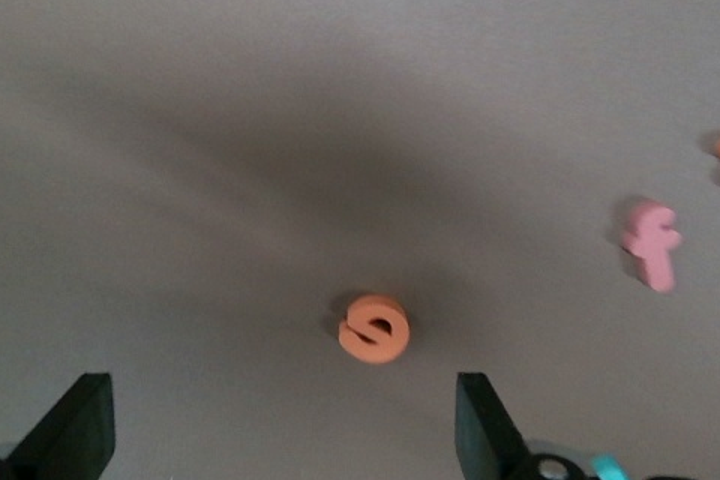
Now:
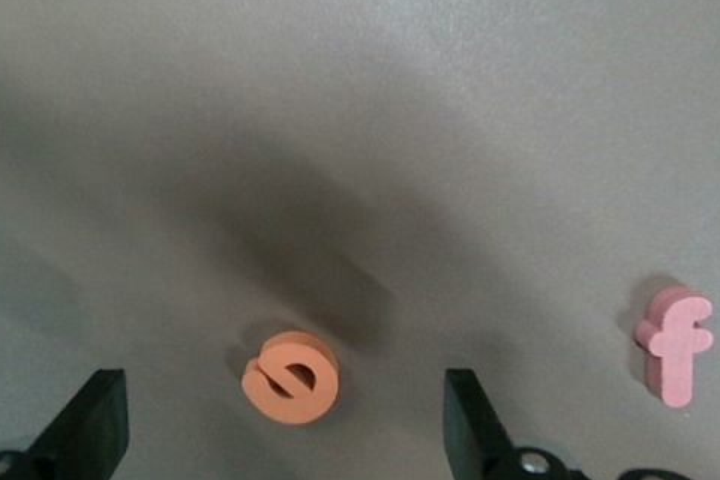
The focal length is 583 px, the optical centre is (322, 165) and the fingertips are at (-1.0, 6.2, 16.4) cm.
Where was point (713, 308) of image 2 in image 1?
[676, 213]
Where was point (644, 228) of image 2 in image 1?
[610, 163]
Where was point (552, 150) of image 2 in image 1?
[518, 104]
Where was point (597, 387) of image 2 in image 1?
[603, 289]
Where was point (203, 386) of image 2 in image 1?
[310, 347]
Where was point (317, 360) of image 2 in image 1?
[390, 314]
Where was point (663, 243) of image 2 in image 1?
[628, 171]
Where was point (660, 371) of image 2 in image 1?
[646, 267]
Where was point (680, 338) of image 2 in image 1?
[655, 241]
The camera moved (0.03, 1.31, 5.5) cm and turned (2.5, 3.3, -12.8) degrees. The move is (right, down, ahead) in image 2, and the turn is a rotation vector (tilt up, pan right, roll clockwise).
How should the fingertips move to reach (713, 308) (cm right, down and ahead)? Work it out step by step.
Same point in image 1: (676, 213)
Lens distortion: small
Corrected for the turn = (676, 213) rotated by (-2.5, -3.3, 12.8) degrees = (613, 308)
Disparity in x = 613 - 713 = -100 px
Pixels from centre = 613 - 322 = 291 px
Depth = (focal length · move right - pixels from centre · move ahead) / disparity = (583 · 0.03 - 291 · 5.5) / (-100) = (17.49 - 1600.5) / (-100) = -1583.01 / (-100) = 15.8 cm
Right of the camera = (x - centre x) · depth / focal length = (713 - 322) · 15.8 / 583 = 10.6 cm
Down from the camera = (y - centre y) · depth / focal length = (308 - 165) · 15.8 / 583 = 3.9 cm
From the fingertips = (right, down, depth) - fingertips = (10.6, 3.9, 15.8) - (-1.0, 6.2, 16.4) = (11.6, -2.3, -0.6) cm
Between the fingers? no
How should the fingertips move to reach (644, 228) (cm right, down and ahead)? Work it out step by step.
Same point in image 1: (610, 163)
Lens distortion: small
Corrected for the turn = (610, 163) rotated by (-2.5, -3.3, 12.8) degrees = (561, 247)
Disparity in x = 561 - 644 = -83 px
Pixels from centre = 561 - 322 = 239 px
Depth = (focal length · move right - pixels from centre · move ahead) / disparity = (583 · 0.03 - 239 · 5.5) / (-83) = (17.49 - 1314.5) / (-83) = -1297.01 / (-83) = 15.6 cm
Right of the camera = (x - centre x) · depth / focal length = (644 - 322) · 15.6 / 583 = 8.6 cm
Down from the camera = (y - centre y) · depth / focal length = (228 - 165) · 15.6 / 583 = 1.7 cm
From the fingertips = (right, down, depth) - fingertips = (8.6, 1.7, 15.6) - (-1.0, 6.2, 16.4) = (9.6, -4.5, -0.8) cm
Between the fingers? no
